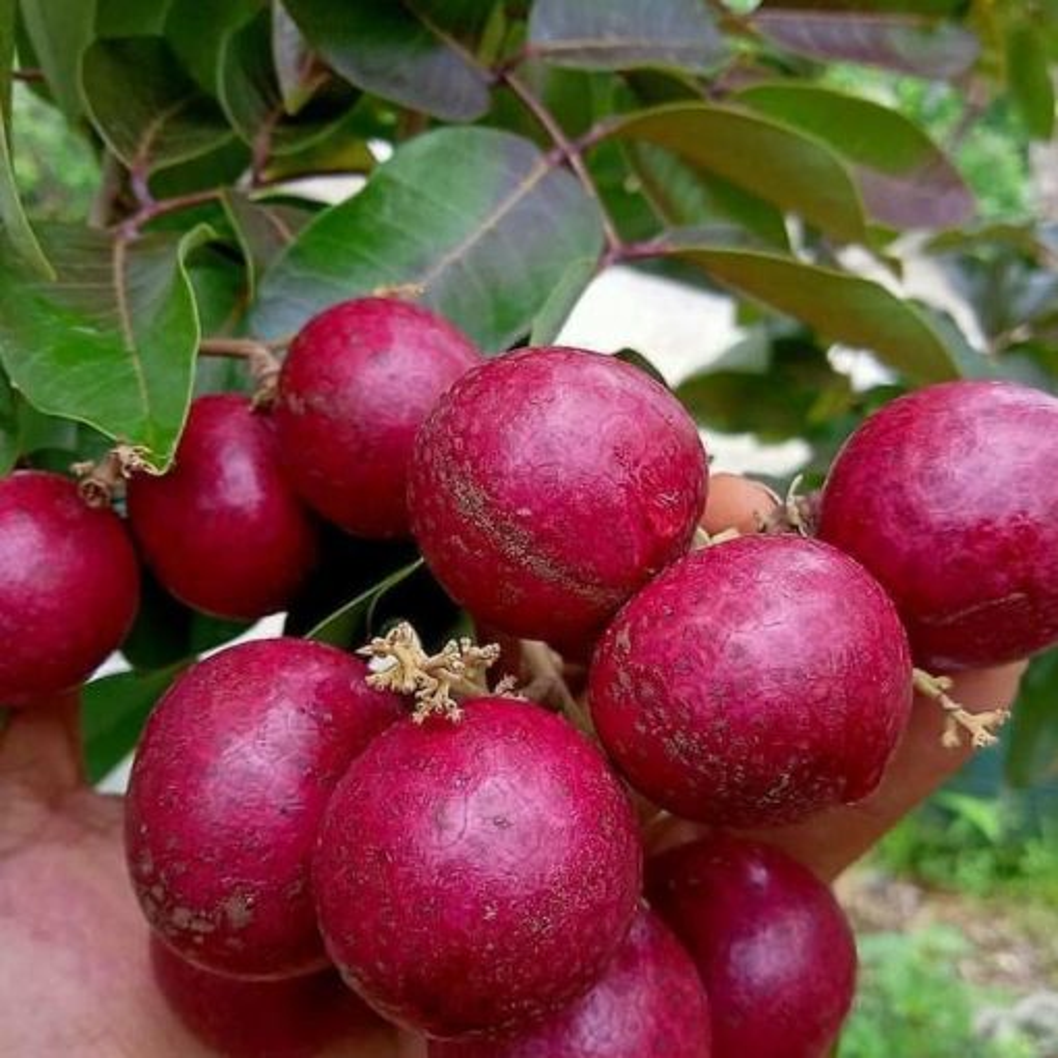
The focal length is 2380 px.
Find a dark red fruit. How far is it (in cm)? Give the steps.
Position in the image: (476, 868)
Endpoints: (380, 1009), (571, 727)
Size in pixels = √((571 − 380)² + (1009 − 727)²) = 341 px
Real size ≈ 3.2 cm
Distance from the camera = focal length × real size / size in pixels = 2380 × 3.2 / 341 = 22.3 cm
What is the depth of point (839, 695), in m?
0.222
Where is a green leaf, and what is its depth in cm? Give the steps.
Position in the image: (444, 237)
Endpoints: (262, 283), (594, 204)
Size in pixels = √((594 − 262)² + (283 − 204)²) = 341 px
Real size ≈ 4.1 cm
Distance from the camera = focal length × real size / size in pixels = 2380 × 4.1 / 341 = 28.6 cm
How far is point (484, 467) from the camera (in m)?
0.232
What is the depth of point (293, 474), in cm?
26.2
